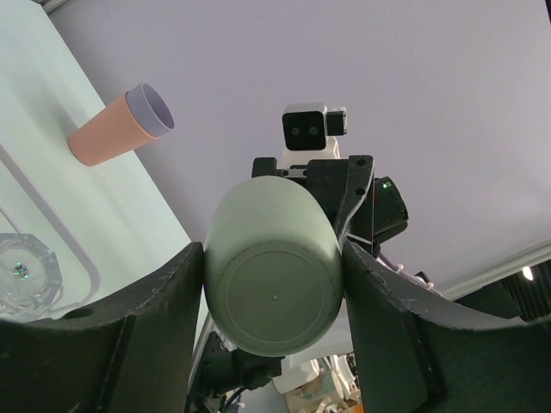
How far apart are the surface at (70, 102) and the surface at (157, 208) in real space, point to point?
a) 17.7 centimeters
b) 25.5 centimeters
b)

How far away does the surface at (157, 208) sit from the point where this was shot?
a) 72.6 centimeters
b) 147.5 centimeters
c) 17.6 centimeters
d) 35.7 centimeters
a)

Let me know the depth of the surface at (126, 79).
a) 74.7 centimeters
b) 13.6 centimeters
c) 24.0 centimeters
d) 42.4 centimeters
a)

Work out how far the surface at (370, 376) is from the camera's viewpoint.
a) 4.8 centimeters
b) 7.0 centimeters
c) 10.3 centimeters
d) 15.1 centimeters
c)

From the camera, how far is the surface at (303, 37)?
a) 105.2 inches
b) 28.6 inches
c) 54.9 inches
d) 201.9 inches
b)

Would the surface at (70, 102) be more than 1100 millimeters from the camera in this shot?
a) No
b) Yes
a)

